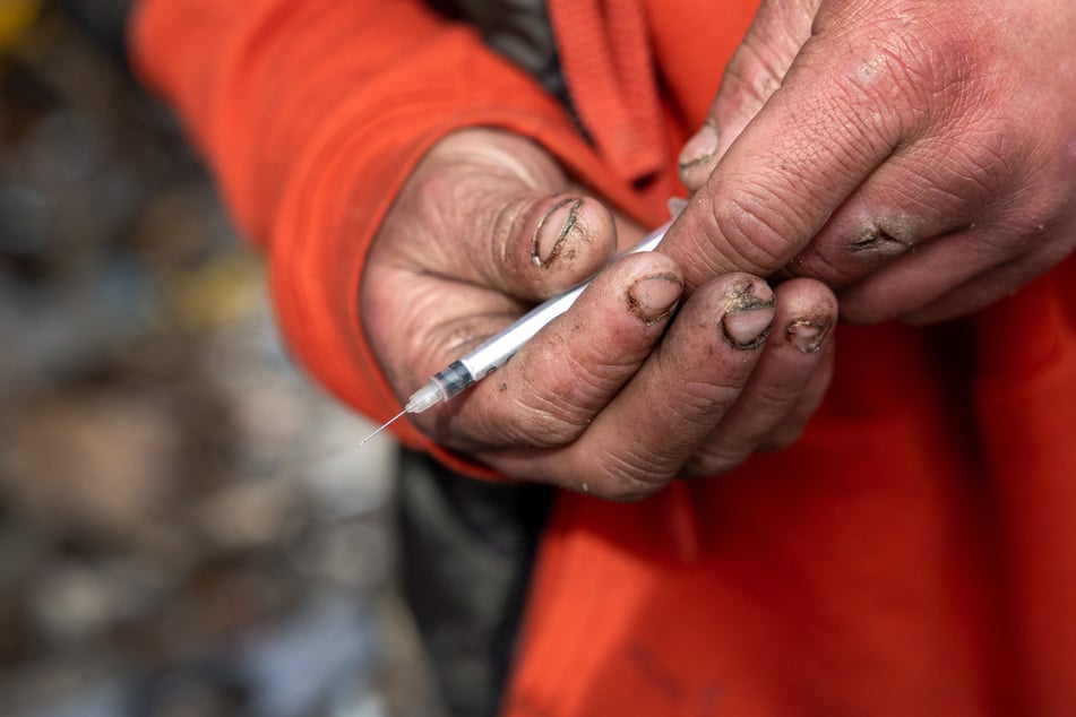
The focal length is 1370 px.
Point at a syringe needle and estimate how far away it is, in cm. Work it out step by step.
Pixel: (497, 348)
Endpoints: (359, 443), (671, 224)
Size in pixels = √((671 − 359)² + (443 − 224)²) = 381 px
Actual size ≈ 9.0 cm
Distance = focal length × actual size ÷ size in pixels = 1370 × 9.0 ÷ 381 = 32.4 cm
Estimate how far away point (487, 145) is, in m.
0.36
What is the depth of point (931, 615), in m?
0.36
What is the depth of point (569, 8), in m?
0.35
